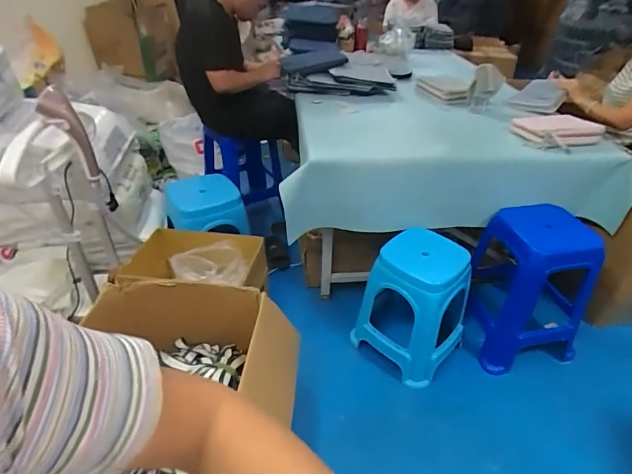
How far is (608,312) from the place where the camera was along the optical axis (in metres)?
1.52

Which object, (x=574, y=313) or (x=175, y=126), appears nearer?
(x=574, y=313)

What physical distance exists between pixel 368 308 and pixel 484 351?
500 mm

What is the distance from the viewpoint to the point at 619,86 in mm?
1578

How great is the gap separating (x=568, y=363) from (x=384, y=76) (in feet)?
5.03

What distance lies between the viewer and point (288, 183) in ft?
4.32

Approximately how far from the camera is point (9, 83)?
1.37 m

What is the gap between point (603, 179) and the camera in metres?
1.35

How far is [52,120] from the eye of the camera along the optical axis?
1105 mm

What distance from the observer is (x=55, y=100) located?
109.5 cm

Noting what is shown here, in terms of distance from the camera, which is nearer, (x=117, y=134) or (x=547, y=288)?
(x=547, y=288)

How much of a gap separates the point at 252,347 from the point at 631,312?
4.835 ft

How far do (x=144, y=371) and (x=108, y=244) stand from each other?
58.00 inches

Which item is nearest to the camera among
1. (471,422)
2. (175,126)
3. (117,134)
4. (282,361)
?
(282,361)

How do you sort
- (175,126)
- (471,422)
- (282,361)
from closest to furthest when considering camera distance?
1. (282,361)
2. (471,422)
3. (175,126)

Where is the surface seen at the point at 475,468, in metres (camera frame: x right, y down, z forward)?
(0.530, 0.773, 1.283)

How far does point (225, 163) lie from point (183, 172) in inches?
17.73

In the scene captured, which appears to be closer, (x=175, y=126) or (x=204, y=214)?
(x=204, y=214)

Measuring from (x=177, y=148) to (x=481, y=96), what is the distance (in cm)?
180.6

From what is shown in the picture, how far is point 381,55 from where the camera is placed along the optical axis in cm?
221.5

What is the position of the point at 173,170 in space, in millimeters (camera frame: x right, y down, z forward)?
(-891, -418, 2544)

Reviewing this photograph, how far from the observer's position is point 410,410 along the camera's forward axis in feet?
4.69

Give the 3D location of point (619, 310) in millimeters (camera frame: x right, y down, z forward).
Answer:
(1215, 294, 1503)
